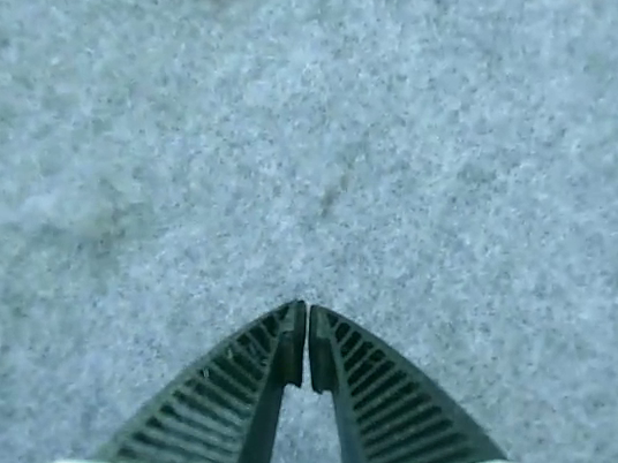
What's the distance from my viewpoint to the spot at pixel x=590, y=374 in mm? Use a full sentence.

The camera's distance to the spot at pixel x=590, y=374 comes out to 133 mm.

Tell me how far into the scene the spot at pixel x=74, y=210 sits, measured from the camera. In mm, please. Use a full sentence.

The camera sees the spot at pixel x=74, y=210 at a depth of 152 mm.

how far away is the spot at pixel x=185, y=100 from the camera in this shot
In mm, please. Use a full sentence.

The z-distance from the camera to the spot at pixel x=185, y=100 is 156 mm.

